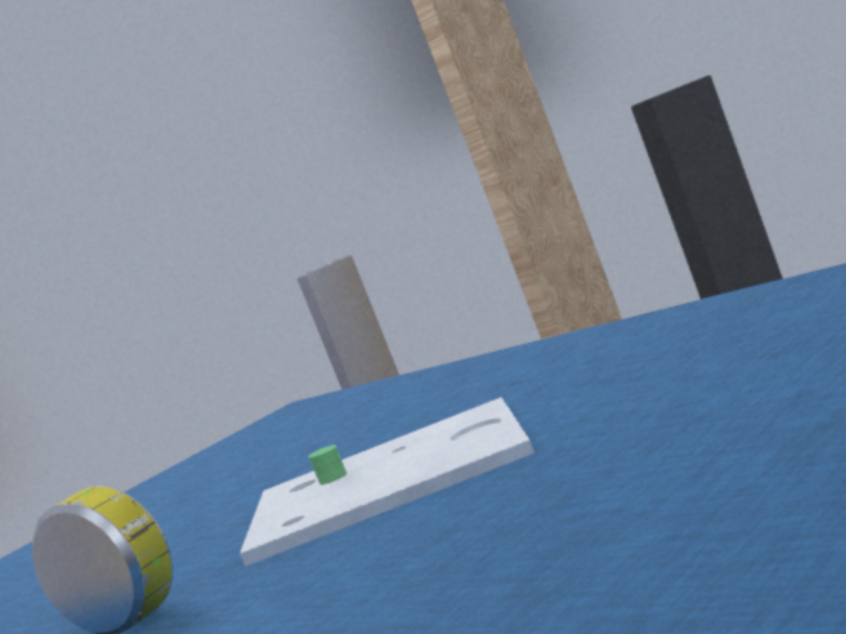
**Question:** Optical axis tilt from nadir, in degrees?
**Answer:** 84°

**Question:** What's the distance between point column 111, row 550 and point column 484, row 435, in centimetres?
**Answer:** 26.0 cm

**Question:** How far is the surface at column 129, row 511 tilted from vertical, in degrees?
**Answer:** 34°

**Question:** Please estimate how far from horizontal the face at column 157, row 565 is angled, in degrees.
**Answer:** 75°

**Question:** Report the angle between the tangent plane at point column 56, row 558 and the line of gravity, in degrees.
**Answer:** 0°

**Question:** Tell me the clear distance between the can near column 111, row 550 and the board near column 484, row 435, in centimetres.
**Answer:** 4.9 cm

